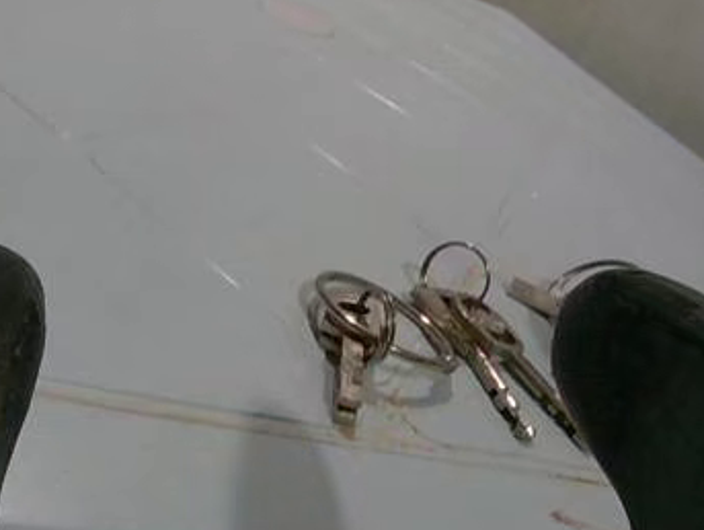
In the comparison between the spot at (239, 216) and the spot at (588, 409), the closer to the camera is the spot at (588, 409).
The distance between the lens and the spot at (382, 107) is 41.2 cm.
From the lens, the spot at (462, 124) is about 45.4 cm away.
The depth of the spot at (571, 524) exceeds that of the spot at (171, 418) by 3.4 cm.
